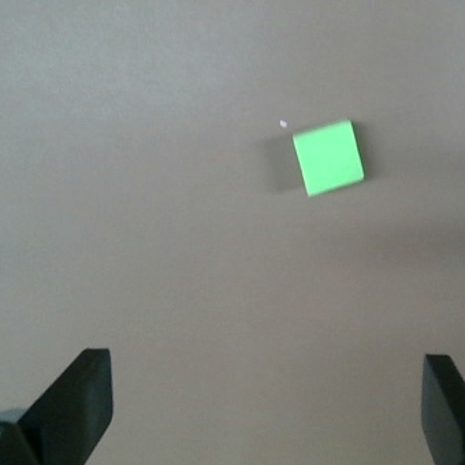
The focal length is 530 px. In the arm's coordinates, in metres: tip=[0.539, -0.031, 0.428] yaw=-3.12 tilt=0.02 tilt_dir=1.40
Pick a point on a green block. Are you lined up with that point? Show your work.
Green block: pixel (328, 157)
Spot straight below the gripper: (294, 193)
Offset right in the image ≈ 0.037 m
Offset up in the image ≈ 0.043 m
Image right, in the arm's axes = (cos(yaw), sin(yaw)) = (cos(-3.12), sin(-3.12)) = (-1.000, -0.022)
Image up, in the arm's axes = (-sin(yaw), cos(yaw)) = (0.022, -1.000)
Move = offset right * image right + offset up * image up = 0.037 * (-1.000, -0.022) + 0.043 * (0.022, -1.000) = (-0.036, -0.044) m
Target = tip + move = (0.539, -0.031) + (-0.036, -0.044) = (0.503, -0.075) m
Distance to move = sqrt((-0.036)^2 + (-0.044)^2) = 0.057 m
Lined up (within 0.02 m)? 0.057 >= 0.02, so no
